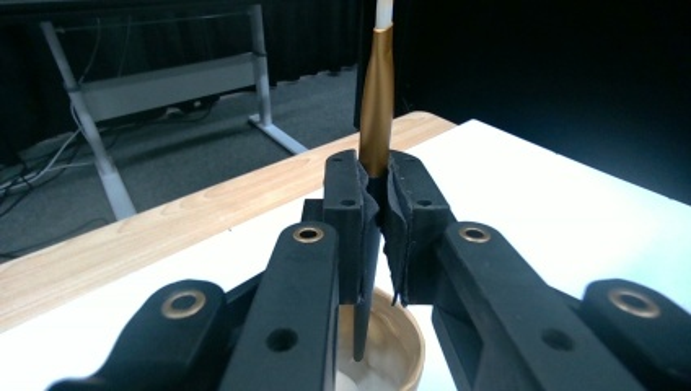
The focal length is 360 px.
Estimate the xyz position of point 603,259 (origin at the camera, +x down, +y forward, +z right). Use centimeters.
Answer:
(5.8, 31.7, 23.3)

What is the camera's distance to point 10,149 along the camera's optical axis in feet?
4.687

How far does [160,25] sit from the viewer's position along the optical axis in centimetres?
160.0

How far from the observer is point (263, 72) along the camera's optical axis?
1658mm

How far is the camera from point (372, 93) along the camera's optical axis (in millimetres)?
101

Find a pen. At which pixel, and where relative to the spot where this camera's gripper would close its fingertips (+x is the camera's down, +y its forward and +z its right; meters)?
[377, 106], offset (-0.028, -0.010, -0.001)

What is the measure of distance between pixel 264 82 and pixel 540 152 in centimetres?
146.0

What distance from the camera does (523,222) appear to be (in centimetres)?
35.5

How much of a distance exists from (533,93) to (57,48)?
1.434 metres

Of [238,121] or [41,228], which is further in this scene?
[238,121]

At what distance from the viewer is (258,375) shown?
0.150 ft

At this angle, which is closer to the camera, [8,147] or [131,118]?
[8,147]

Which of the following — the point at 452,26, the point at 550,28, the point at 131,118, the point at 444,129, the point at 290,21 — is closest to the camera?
the point at 444,129

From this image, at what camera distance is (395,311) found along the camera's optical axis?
0.177 m

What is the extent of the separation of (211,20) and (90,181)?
939 millimetres

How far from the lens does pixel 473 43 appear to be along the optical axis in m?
0.992

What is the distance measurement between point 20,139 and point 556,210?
1995 millimetres

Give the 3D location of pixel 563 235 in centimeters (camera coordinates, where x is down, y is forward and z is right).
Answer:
(3.8, 34.1, 21.1)
